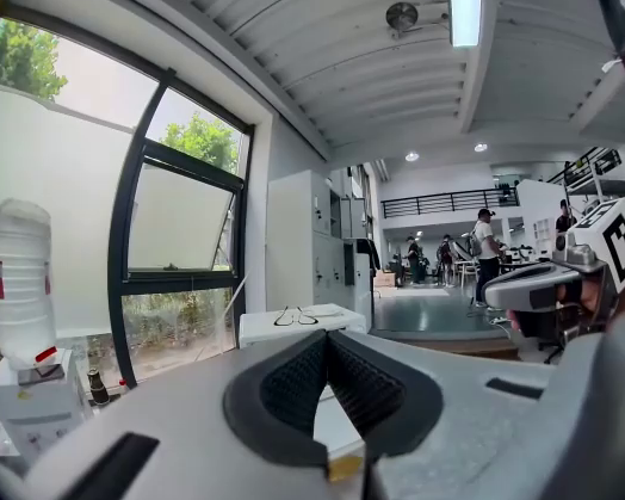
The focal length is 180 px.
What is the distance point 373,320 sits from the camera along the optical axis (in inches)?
100.26

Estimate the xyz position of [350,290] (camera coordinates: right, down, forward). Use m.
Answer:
(0.376, 0.412, 1.769)

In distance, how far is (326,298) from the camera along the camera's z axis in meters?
1.291

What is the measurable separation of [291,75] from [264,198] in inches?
48.63

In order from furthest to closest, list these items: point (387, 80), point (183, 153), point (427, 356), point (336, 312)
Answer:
point (387, 80) → point (183, 153) → point (336, 312) → point (427, 356)

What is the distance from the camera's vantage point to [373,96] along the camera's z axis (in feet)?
4.791

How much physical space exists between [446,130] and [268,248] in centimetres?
245.0

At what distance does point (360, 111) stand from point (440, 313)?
3.131 metres

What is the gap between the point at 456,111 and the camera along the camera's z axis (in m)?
1.414

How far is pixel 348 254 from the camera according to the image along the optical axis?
169.7 centimetres

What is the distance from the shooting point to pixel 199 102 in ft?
3.599

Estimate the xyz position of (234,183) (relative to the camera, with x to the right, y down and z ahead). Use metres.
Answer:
(-0.682, -0.573, 1.440)

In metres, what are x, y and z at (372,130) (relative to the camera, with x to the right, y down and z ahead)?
(0.788, -1.587, 2.030)

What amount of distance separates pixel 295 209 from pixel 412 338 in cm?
204.5

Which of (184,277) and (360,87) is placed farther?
(360,87)

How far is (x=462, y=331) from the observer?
1.691m

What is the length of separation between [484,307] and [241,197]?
12.542 ft

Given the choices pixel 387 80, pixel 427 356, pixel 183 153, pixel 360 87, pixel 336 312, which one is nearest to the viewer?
pixel 427 356

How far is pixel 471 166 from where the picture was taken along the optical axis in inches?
158.02

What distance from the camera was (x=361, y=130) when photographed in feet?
6.716

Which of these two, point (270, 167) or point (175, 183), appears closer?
point (175, 183)

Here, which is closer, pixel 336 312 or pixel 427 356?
pixel 427 356

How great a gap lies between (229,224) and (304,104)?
153.2 centimetres
